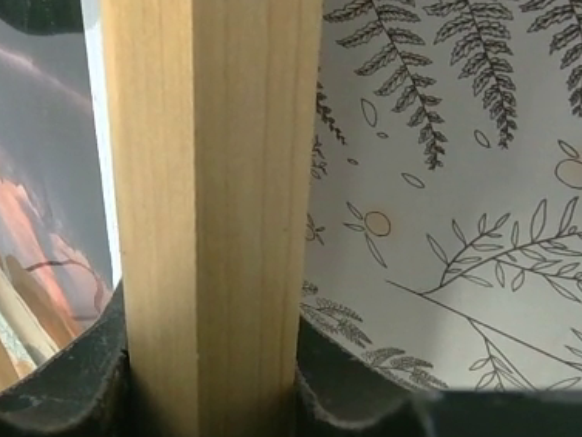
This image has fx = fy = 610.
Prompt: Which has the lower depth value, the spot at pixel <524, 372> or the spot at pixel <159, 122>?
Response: The spot at pixel <159, 122>.

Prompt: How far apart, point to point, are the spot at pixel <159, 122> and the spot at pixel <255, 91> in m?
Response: 0.011 meters.

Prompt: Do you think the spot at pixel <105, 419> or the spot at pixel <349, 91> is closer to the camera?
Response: The spot at pixel <105, 419>.

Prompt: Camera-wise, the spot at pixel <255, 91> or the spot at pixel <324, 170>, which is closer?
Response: The spot at pixel <255, 91>.

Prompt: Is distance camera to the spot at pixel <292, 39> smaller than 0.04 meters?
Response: Nope.

